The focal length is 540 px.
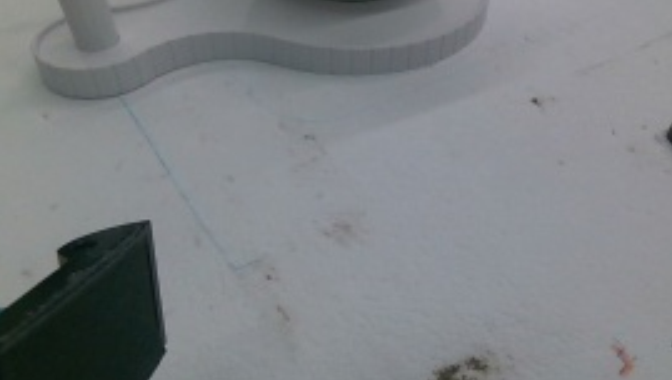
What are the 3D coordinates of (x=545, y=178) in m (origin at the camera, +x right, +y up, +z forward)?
(0.091, 0.005, 0.229)

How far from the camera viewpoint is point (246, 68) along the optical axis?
281 mm

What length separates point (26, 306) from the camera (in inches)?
2.63

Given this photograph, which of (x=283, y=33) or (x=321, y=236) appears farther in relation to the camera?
(x=283, y=33)

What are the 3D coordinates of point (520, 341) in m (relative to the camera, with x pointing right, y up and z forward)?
(0.062, -0.051, 0.176)

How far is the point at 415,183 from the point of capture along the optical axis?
0.741ft

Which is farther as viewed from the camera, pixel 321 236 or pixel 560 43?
pixel 560 43

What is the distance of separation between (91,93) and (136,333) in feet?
0.678

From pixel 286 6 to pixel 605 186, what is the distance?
186 millimetres

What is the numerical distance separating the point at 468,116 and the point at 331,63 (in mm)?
73

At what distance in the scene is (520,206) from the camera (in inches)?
8.57

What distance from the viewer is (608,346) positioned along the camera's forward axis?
0.175 m

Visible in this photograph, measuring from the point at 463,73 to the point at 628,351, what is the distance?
16.0 centimetres

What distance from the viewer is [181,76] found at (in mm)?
275

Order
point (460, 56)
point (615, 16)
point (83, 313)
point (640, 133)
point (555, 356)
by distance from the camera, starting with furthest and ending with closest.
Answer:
point (615, 16), point (460, 56), point (640, 133), point (555, 356), point (83, 313)

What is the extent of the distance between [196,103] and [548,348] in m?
0.185

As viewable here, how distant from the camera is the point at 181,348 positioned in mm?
174

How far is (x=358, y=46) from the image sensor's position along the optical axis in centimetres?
27.3

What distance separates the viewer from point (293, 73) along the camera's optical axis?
27.8cm

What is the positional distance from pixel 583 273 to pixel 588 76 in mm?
133

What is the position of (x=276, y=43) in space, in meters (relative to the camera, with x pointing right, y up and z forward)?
(-0.029, 0.073, 0.277)

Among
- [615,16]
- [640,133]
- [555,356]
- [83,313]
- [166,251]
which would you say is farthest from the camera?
[615,16]

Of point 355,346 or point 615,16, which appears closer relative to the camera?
point 355,346
